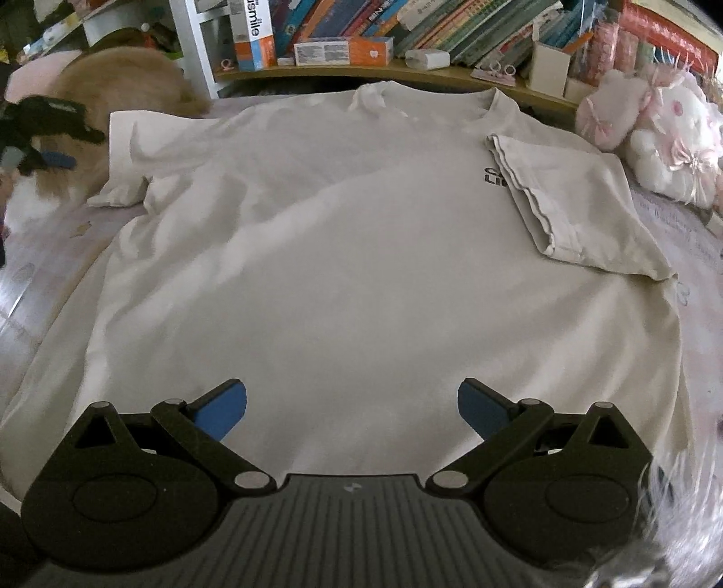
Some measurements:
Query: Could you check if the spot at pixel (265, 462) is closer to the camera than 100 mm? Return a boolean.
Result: false
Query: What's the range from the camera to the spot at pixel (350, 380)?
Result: 176 mm
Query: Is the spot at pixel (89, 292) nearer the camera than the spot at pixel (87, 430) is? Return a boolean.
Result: false
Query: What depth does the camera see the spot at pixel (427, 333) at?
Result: 189 mm
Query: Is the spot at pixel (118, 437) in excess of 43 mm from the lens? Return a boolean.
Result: true
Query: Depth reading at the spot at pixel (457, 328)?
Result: 190 mm
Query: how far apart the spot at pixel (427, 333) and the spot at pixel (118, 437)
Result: 162 mm
